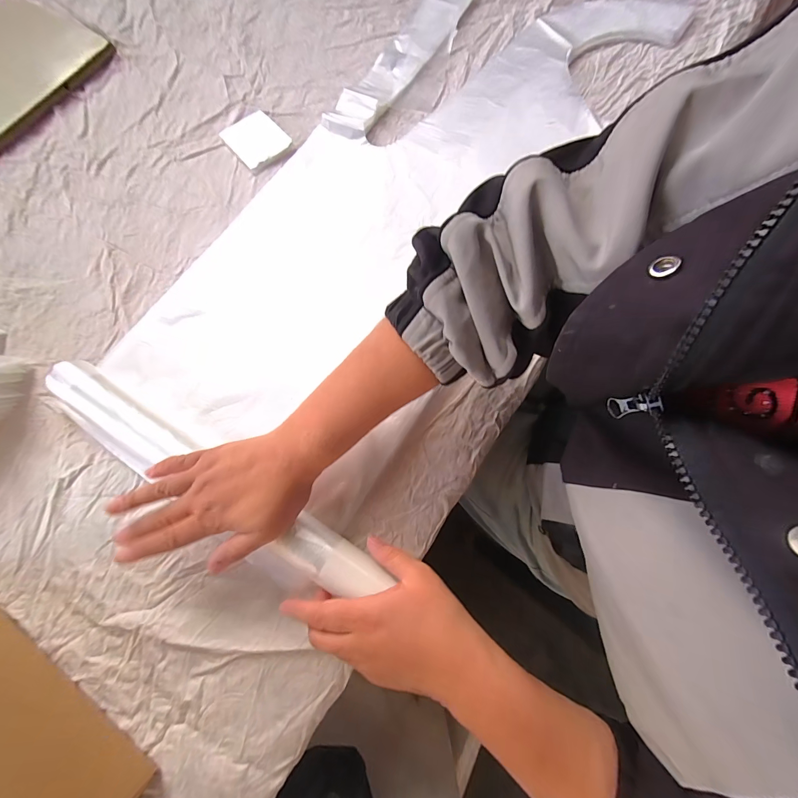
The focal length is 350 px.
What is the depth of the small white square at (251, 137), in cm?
43.8
